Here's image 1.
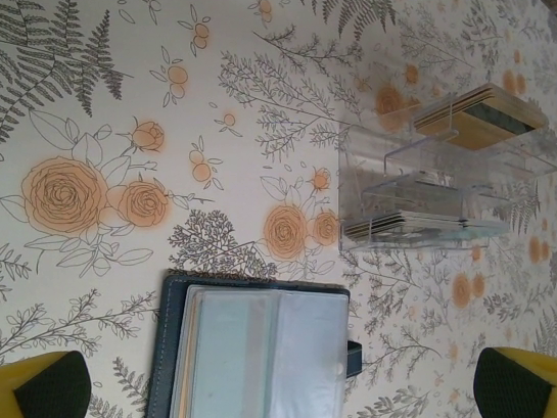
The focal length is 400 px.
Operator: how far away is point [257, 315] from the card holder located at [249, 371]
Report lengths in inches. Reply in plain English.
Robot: I'd say 1.4 inches.
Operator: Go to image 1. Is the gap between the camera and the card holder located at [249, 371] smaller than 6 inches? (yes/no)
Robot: no
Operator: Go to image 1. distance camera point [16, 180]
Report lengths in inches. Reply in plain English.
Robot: Its depth is about 7.5 inches.
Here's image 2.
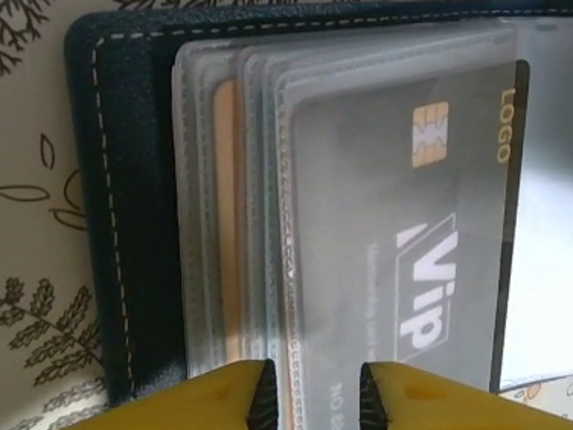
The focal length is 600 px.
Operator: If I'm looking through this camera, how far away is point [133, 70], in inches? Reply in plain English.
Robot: Approximately 3.3 inches.
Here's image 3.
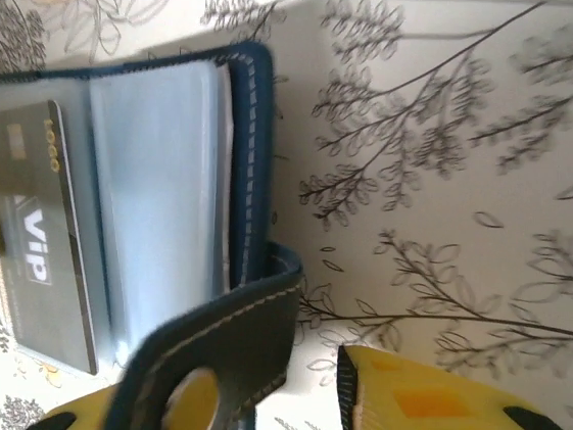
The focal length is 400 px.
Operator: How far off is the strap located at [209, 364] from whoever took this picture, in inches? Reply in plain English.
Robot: The strap located at [209, 364] sits about 2.7 inches away.
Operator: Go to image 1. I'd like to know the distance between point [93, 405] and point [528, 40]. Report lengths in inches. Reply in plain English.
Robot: 28.1 inches or so.
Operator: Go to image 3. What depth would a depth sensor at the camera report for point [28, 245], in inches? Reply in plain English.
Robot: The depth is 5.3 inches.
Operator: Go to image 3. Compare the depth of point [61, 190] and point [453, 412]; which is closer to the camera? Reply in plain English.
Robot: Should be point [453, 412].
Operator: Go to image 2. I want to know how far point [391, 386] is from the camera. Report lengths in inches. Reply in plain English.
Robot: Its depth is about 3.3 inches.
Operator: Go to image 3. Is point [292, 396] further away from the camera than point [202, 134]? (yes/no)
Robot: yes
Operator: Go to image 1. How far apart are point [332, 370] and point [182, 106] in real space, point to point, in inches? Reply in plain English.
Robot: They're about 8.5 inches apart.
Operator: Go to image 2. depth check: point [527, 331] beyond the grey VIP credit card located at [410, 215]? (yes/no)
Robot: yes
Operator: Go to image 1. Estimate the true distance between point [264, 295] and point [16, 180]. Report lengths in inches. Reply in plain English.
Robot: ~6.1 inches
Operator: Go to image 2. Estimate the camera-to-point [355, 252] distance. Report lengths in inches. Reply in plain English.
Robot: Maybe 4.1 inches.
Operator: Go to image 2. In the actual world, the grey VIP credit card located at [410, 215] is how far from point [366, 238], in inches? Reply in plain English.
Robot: I'd say 0.4 inches.
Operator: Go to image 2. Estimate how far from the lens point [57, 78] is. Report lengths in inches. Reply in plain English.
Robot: Maybe 3.2 inches.
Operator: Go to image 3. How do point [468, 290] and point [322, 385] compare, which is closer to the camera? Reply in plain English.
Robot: Closer: point [468, 290]
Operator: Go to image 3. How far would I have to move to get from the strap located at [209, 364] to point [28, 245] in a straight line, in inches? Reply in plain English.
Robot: My estimate is 4.0 inches.
